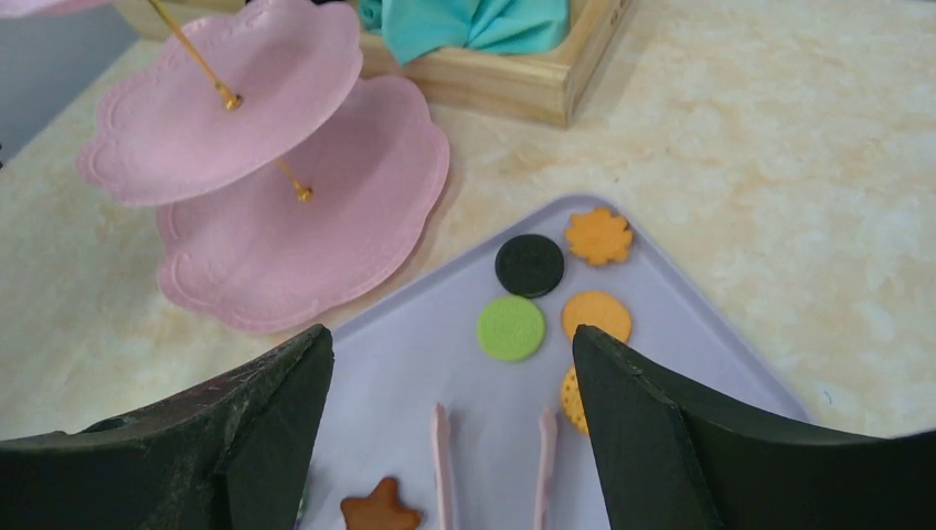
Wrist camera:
Suppose the gripper grabbed at its current spot and missed the brown star at 380,508; from the camera's view, was the miss to the right or left of the brown star at 380,508? Return JSON.

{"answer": "right"}

To check whether a tray fits between them, you run a ruler from the black round at 529,265 toward the brown star at 380,508. Which way in the picture does it point, right or left? Return JSON.

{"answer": "left"}

